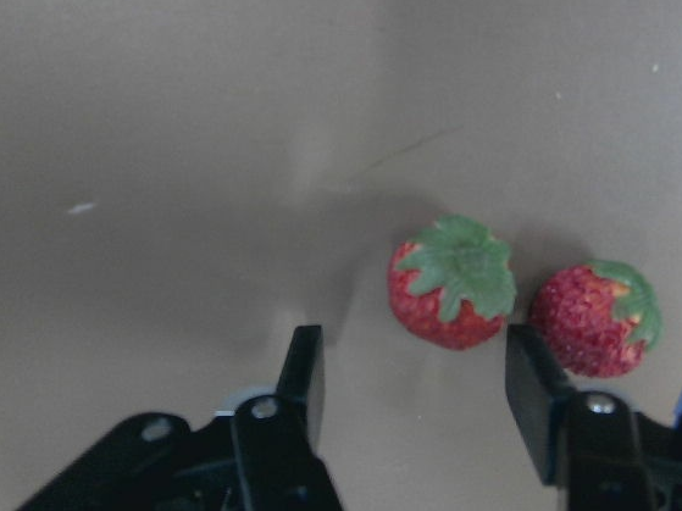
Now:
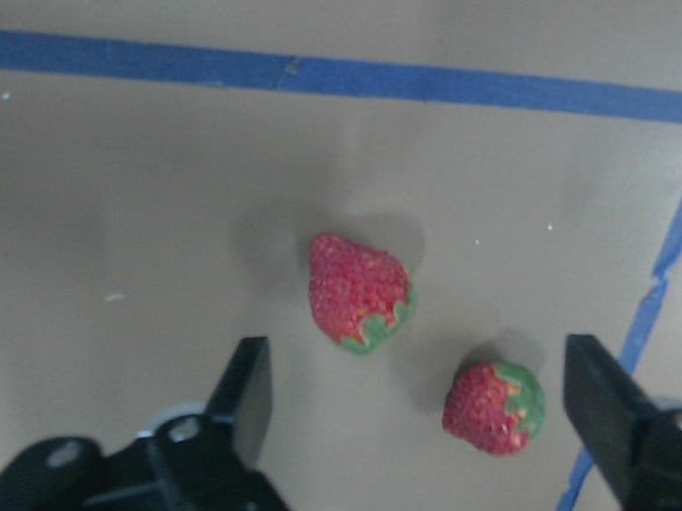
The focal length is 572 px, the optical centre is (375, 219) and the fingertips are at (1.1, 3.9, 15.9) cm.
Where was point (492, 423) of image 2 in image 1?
[596, 334]
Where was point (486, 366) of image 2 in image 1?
[577, 267]
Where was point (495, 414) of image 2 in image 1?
[600, 322]
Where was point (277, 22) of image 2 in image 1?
out of view
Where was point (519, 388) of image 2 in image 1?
[627, 288]
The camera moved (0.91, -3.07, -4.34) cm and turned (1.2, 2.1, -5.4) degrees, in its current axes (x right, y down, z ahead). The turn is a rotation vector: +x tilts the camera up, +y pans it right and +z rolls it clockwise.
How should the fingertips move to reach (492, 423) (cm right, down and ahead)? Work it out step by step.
Same point in image 1: (596, 334)
Lens distortion: small
Corrected for the turn = (596, 334) rotated by (-1.2, -2.1, 5.4) degrees = (561, 364)
Shift in x = 561 - 492 = 69 px
Pixels from centre = 561 - 375 = 186 px
Depth = (focal length * move right - pixels from centre * move ahead) / shift = (572 * 0.91 - 186 * (-4.34)) / 69 = (520.52 - (-807.24)) / 69 = 1327.76 / 69 = 19.2 cm
Right of the camera = (x - centre x) * depth / focal length = (492 - 375) * 19.2 / 572 = 3.9 cm
Down from the camera = (y - centre y) * depth / focal length = (423 - 219) * 19.2 / 572 = 6.8 cm
Offset = (right, down, depth) - fingertips = (3.9, 6.8, 19.2) - (1.1, 3.9, 15.9) = (2.8, 2.9, 3.3) cm
Between the fingers? no
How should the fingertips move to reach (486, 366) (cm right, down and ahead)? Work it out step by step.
Same point in image 1: (577, 267)
Lens distortion: small
Corrected for the turn = (577, 267) rotated by (-1.2, -2.1, 5.4) degrees = (548, 296)
Shift in y = 296 - 366 = -70 px
Pixels from centre = 296 - 219 = 77 px
Depth = (focal length * move down - pixels from centre * move ahead) / shift = (572 * (-3.07) - 77 * (-4.34)) / (-70) = (-1756.04 - (-334.18)) / (-70) = -1421.86 / (-70) = 20.3 cm
Right of the camera = (x - centre x) * depth / focal length = (486 - 375) * 20.3 / 572 = 3.9 cm
Down from the camera = (y - centre y) * depth / focal length = (366 - 219) * 20.3 / 572 = 5.2 cm
Offset = (right, down, depth) - fingertips = (3.9, 5.2, 20.3) - (1.1, 3.9, 15.9) = (2.8, 1.3, 4.4) cm
Between the fingers? no
